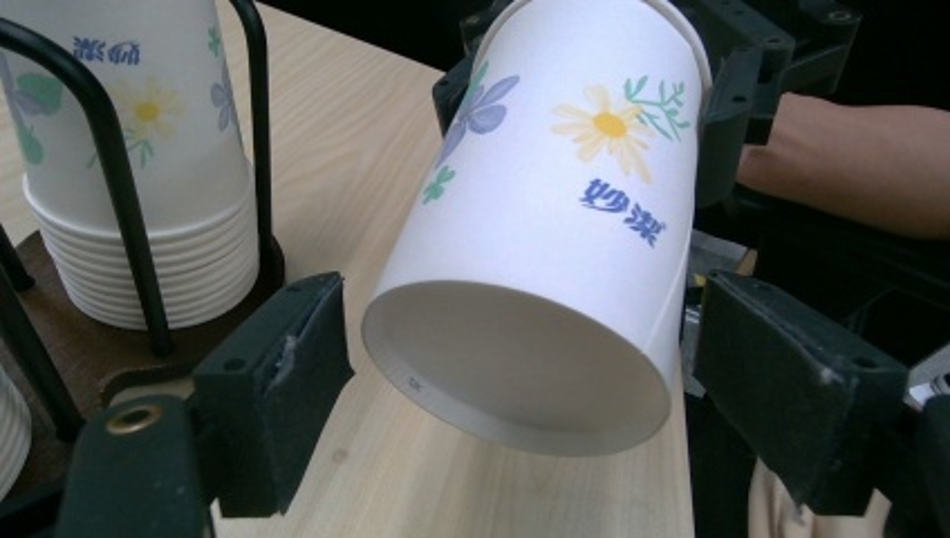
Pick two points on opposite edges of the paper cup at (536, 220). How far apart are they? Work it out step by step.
Real size ≈ 5.0 cm
Opposite edges: (414, 207), (686, 237)
Size in the image = √((686 - 414)² + (237 - 207)²) = 274 px
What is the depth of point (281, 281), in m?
0.230
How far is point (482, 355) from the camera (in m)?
0.086
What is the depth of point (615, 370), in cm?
7.8
